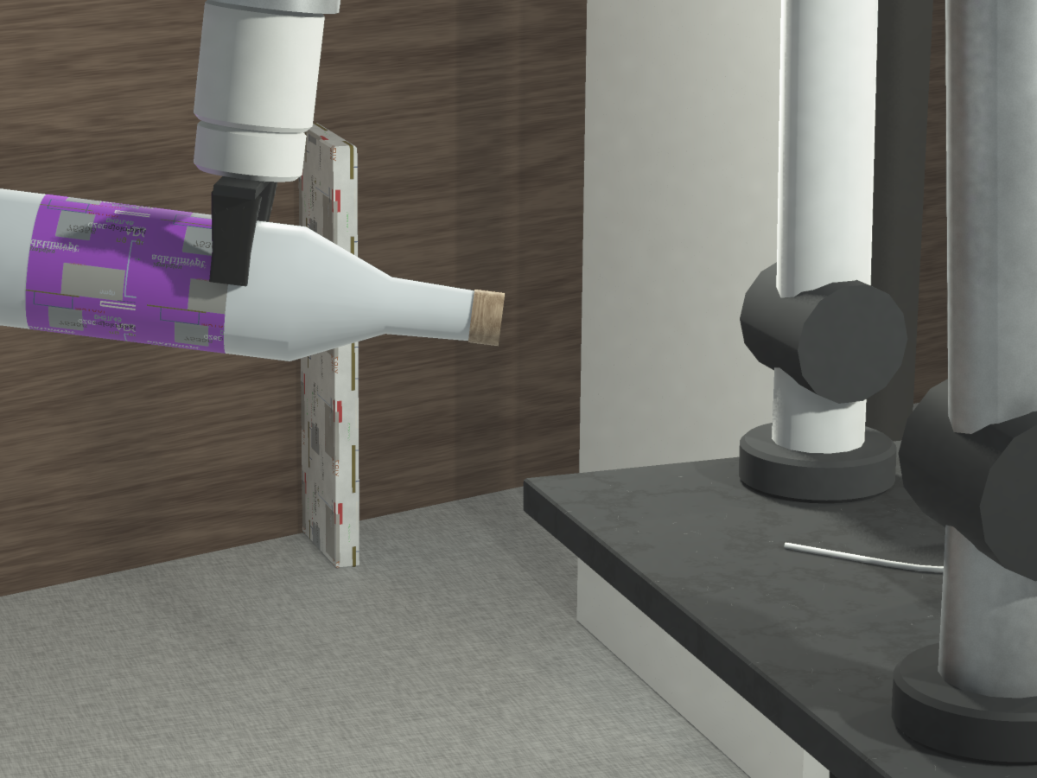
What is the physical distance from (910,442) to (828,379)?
1.457ft

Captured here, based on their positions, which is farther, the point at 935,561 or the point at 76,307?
the point at 935,561

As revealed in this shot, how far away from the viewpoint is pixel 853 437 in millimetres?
2301

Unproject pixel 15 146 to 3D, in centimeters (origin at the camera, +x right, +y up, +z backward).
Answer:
(-80.2, 38.6, -454.6)

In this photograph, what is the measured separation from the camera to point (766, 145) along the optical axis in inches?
149.31

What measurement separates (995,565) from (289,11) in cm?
56.9

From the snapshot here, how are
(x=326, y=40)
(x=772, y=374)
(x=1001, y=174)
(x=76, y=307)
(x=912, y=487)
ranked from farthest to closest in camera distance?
(x=326, y=40) → (x=772, y=374) → (x=912, y=487) → (x=1001, y=174) → (x=76, y=307)

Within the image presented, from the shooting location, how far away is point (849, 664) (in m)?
1.939

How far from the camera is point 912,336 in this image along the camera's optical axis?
383.8 centimetres

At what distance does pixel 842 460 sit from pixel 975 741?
0.530 metres

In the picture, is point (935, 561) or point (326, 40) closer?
point (935, 561)

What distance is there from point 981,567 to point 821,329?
0.497 metres

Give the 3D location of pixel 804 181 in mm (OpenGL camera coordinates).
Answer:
(224, 163, -2239)

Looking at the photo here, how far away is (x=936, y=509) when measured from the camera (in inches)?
70.59

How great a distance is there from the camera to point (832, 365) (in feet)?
7.396

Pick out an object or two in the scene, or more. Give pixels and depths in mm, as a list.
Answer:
- bottle (176, 299): 1564 mm

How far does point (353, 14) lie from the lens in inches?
191.70

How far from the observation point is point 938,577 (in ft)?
6.925
